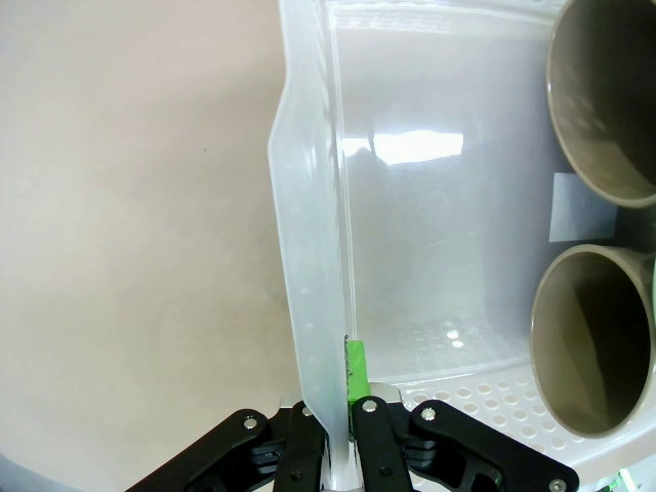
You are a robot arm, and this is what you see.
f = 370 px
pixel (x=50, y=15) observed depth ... 14.0 cm
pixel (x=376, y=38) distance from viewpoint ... 14.2 cm
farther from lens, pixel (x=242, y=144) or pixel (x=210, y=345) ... pixel (x=210, y=345)
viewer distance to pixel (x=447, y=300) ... 18.0 cm
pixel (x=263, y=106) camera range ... 15.9 cm
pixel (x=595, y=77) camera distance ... 12.9 cm
